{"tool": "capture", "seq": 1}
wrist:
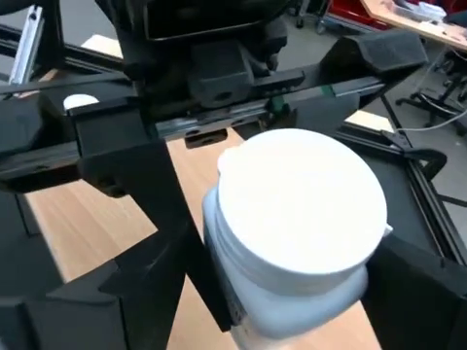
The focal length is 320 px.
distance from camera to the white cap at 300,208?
approximately 0.07 m
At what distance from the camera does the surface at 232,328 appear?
approximately 0.12 m
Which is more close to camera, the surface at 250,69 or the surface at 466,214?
the surface at 250,69
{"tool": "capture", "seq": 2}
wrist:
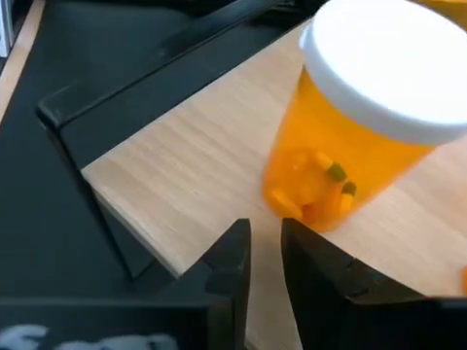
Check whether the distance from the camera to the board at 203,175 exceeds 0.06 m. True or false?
true
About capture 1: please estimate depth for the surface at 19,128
approximately 0.09 m
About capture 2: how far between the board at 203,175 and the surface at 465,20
approximately 0.11 m
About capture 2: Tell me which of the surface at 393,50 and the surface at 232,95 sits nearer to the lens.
the surface at 393,50
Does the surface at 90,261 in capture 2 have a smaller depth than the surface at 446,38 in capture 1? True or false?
true
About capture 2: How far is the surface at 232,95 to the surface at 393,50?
approximately 0.09 m
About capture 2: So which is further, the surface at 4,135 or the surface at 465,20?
the surface at 4,135
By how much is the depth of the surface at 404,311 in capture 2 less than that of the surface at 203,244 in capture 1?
0.07 m
